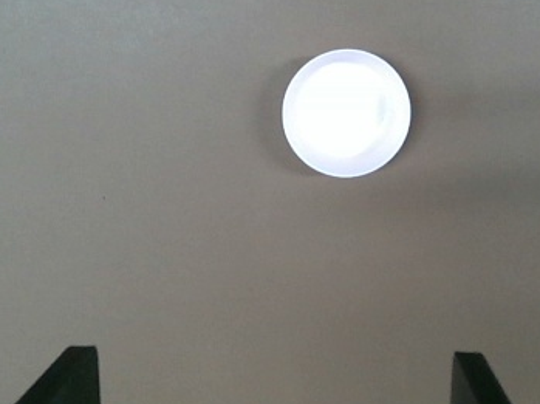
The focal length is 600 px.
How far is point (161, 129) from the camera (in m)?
0.597
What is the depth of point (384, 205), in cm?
61.7
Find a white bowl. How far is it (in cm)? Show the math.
Position in the image: (347, 113)
Edges: (282, 113), (412, 113)
Apparent size = 412 - 282 = 130 px
Actual size: about 12.6 cm
Depth = focal length * actual size / apparent size = 600 * 12.6 / 130 = 58.2 cm
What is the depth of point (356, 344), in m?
0.643
